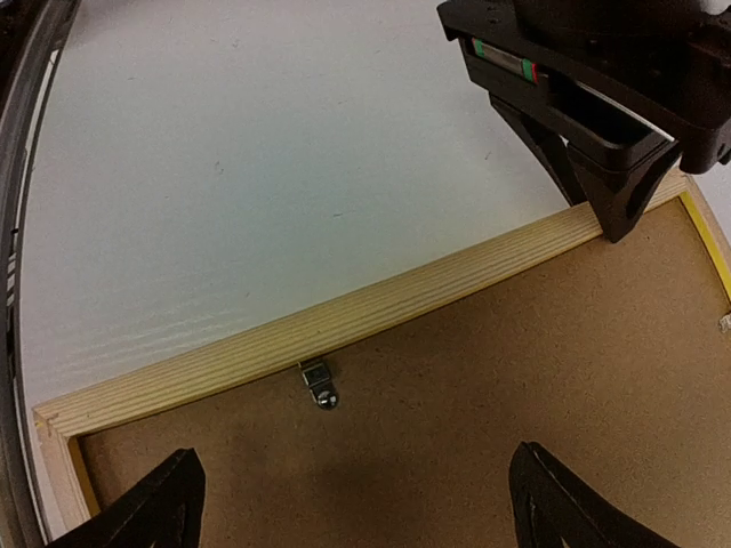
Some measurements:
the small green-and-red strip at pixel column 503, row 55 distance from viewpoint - 9.6 centimeters
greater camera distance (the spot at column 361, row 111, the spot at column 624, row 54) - The spot at column 361, row 111
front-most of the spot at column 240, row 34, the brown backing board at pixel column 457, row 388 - The brown backing board at pixel column 457, row 388
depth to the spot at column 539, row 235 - 15.7 centimeters
